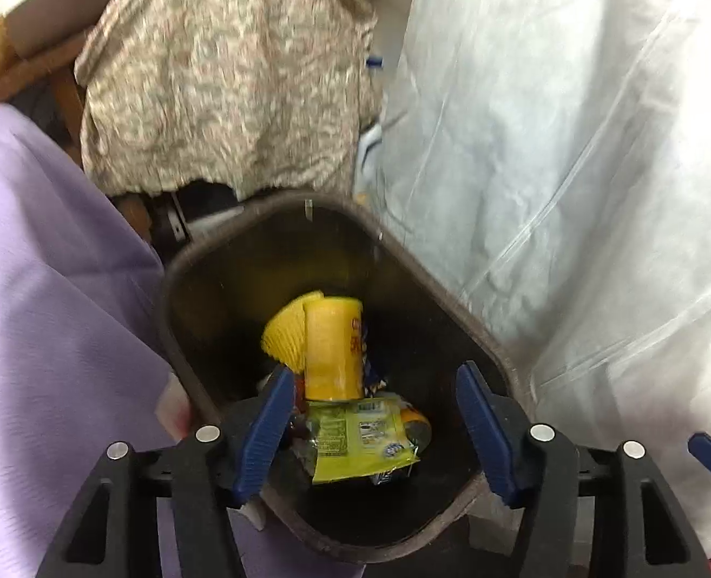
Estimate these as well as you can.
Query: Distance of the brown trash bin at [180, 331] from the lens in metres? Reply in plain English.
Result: The depth at the brown trash bin at [180, 331] is 0.250m.
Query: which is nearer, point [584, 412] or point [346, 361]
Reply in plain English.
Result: Between point [584, 412] and point [346, 361], the one closer to the camera is point [584, 412].
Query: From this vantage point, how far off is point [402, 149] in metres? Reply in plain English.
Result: The z-distance from the camera to point [402, 149] is 0.443m.
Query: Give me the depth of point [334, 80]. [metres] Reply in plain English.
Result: The distance from the camera to point [334, 80] comes out to 0.559m.
